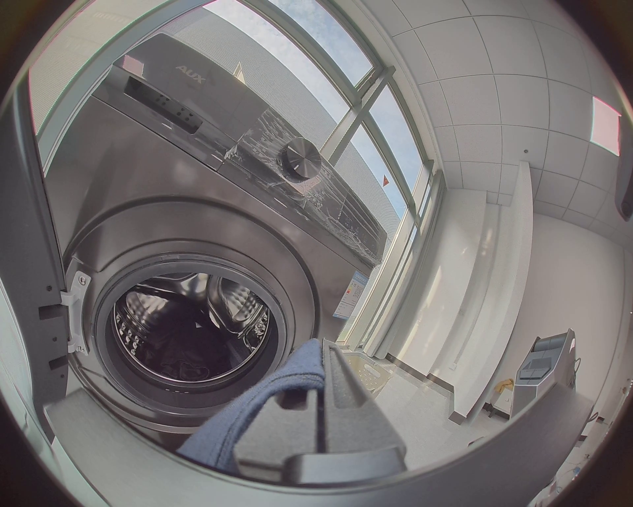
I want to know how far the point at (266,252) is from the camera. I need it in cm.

24.1 cm

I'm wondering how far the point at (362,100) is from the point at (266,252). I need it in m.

1.608 m

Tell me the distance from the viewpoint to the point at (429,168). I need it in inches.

80.7 in

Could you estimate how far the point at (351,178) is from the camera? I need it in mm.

1384 mm

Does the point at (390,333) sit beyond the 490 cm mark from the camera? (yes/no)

No

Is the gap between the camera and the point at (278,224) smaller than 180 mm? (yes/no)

No

